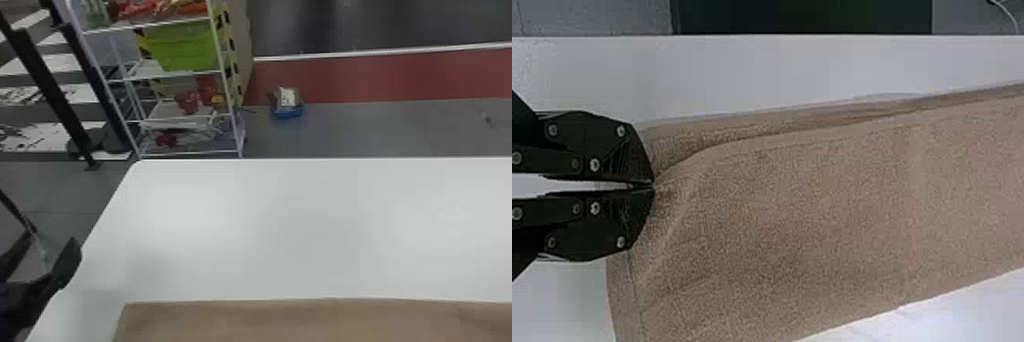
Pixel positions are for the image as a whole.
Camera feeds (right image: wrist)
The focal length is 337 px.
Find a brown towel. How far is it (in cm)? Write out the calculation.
Pixel: (820, 215)
Endpoints: (839, 107), (863, 316)
Apparent size = sqrt((863 - 839)^2 + (316 - 107)^2) = 210 px
Physical size ≈ 16.7 cm
Depth = focal length * physical size / apparent size = 337 * 16.7 / 210 = 26.8 cm
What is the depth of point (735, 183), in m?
0.23
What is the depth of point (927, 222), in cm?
27.9
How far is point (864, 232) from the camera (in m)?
0.26
